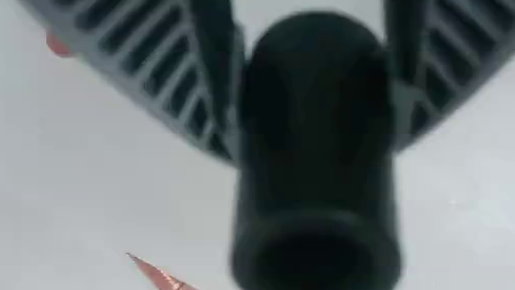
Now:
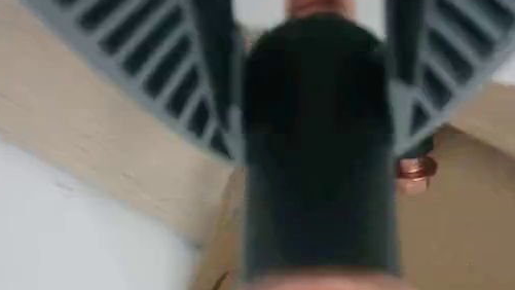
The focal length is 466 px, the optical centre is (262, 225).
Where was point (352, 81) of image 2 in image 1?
on the gripper
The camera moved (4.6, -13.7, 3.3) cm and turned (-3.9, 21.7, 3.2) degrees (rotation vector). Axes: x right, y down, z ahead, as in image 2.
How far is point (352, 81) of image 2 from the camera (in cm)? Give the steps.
In image 1: it moves with the camera, so can't triangulate
Depth ≈ 7.8 cm
